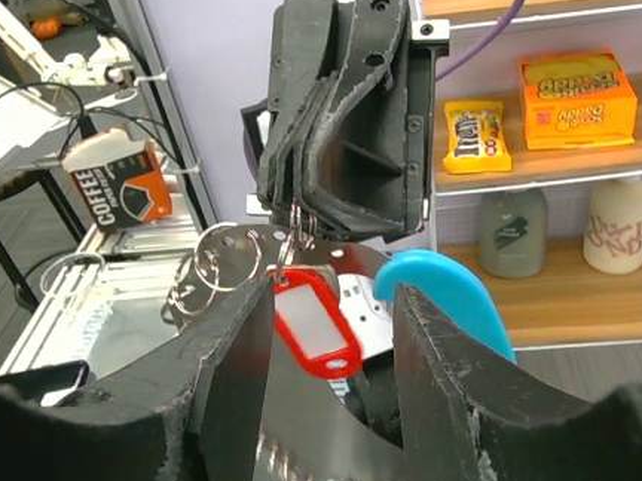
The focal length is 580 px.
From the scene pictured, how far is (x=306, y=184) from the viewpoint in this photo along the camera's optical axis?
0.551 feet

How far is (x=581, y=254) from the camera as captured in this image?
2.592 feet

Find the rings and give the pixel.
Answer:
(217, 270)

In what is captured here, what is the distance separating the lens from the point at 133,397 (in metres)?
0.08

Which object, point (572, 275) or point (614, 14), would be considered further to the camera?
point (572, 275)

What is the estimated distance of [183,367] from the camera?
89mm

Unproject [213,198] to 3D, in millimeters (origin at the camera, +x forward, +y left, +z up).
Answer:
(820, 151, 60)

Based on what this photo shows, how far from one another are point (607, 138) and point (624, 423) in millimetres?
612

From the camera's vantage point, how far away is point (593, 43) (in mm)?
658

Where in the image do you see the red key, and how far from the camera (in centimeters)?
(317, 325), 18.6 centimeters

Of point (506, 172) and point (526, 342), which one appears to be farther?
point (526, 342)

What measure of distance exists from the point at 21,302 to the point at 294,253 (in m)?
2.05

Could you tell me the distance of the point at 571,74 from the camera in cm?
61.1

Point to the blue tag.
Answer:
(452, 297)

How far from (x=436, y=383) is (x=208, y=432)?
32 mm

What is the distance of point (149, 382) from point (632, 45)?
73.2 centimetres

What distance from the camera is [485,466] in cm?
5.6

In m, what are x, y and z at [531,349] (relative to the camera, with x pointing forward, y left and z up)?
(0.699, -0.255, -0.133)

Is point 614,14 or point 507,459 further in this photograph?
point 614,14

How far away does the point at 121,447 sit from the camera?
4.9 centimetres
